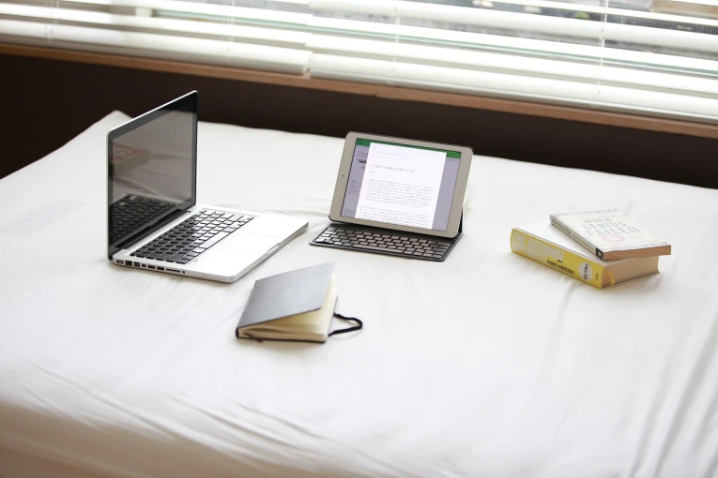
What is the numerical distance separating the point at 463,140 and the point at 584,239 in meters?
0.96

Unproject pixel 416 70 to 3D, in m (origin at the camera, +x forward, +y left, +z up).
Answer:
(2.47, -0.17, 0.51)

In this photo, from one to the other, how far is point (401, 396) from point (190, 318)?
0.42m

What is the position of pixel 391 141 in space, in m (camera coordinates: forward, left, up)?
(1.83, -0.07, 0.22)

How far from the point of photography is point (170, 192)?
1753mm

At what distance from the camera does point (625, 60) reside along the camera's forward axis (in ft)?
7.72

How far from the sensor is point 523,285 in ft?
5.12

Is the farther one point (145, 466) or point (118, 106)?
point (118, 106)

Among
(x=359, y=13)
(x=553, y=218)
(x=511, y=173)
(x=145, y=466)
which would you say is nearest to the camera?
(x=145, y=466)

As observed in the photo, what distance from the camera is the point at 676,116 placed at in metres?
2.32

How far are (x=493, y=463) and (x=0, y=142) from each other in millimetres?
2439

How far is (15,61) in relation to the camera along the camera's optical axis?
279cm

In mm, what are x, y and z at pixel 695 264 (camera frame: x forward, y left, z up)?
(1660, -685, -52)

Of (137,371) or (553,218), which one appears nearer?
(137,371)

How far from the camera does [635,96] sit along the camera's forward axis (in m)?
2.33

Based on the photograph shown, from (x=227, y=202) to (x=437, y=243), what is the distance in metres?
0.52

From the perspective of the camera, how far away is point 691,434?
114cm

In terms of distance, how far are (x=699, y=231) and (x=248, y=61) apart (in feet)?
4.84

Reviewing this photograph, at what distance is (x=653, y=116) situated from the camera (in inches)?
92.2

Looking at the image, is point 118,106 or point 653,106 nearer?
point 653,106

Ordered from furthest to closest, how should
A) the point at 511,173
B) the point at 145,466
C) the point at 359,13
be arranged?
1. the point at 359,13
2. the point at 511,173
3. the point at 145,466

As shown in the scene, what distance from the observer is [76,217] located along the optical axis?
1.80 m

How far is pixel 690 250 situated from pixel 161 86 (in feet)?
5.73
